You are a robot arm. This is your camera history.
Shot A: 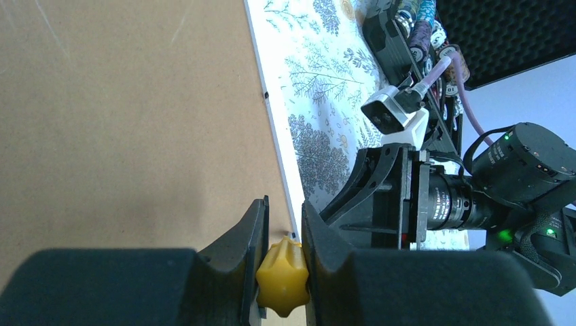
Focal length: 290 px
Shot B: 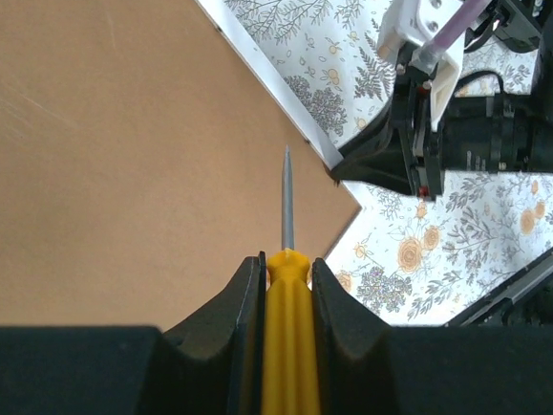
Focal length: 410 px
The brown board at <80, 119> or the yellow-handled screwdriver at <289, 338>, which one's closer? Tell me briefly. The closer one is the yellow-handled screwdriver.
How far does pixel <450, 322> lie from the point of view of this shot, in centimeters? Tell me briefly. The camera is 51.7cm from pixel <450, 322>.
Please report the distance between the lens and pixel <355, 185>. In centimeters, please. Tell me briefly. Looks like 41.1cm.
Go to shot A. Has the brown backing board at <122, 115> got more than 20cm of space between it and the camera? No.
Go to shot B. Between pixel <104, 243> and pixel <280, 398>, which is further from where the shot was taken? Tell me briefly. Pixel <104, 243> lies farther out.
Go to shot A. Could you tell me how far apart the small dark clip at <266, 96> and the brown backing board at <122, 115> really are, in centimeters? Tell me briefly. About 11.4cm.
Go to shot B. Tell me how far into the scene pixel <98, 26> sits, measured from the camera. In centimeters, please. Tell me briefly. It's roughly 30.0cm from the lens.
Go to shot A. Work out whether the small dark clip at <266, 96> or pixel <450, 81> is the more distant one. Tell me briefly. Pixel <450, 81> is the farther one.
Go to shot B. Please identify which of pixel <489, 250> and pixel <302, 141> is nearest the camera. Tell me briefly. That's pixel <302, 141>.
